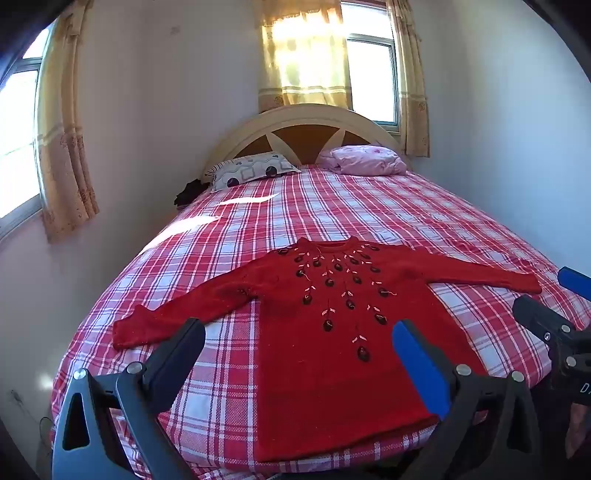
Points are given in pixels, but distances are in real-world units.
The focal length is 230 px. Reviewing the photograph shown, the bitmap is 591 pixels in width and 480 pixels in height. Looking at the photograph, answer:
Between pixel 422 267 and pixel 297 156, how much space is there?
5.235ft

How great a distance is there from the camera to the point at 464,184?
1802 millimetres

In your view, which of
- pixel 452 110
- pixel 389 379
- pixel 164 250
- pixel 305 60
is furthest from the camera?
pixel 452 110

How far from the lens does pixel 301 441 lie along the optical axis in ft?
0.706

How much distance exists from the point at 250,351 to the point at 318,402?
146 mm

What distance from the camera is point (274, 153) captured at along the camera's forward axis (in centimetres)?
155.5

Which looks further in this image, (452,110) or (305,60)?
(452,110)

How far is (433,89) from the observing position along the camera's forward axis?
1473 millimetres

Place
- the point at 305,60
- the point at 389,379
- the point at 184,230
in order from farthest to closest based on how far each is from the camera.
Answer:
1. the point at 305,60
2. the point at 184,230
3. the point at 389,379

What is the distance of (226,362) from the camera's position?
0.335 meters

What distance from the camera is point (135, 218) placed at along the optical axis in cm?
150.6

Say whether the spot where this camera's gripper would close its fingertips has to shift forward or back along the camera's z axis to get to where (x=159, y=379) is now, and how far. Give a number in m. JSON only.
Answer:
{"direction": "back", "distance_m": 0.069}

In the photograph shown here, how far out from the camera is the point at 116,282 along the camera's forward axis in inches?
21.62

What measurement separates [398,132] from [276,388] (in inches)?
85.05

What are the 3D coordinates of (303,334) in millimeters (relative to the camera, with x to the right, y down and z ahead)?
(10, 139, 376)

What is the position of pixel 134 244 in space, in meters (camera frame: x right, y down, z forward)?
(-1.314, -0.079, 1.491)

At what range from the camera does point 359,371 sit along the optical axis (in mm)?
299

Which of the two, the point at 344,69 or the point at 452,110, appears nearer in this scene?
the point at 344,69

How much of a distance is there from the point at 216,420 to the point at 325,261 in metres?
0.432

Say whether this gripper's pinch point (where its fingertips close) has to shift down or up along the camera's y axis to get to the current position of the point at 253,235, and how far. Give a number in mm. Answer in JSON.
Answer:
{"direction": "up", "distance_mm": 98}

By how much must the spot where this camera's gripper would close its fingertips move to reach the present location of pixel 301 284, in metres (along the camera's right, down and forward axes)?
(0.009, 0.031, 0.365)

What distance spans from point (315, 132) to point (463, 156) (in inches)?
61.07

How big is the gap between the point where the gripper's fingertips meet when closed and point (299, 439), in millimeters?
218

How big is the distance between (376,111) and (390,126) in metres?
0.193

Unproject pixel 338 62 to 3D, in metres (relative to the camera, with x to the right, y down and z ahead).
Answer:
(0.340, -1.602, 1.375)

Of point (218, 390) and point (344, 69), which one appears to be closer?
point (218, 390)

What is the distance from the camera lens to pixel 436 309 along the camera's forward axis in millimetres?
369
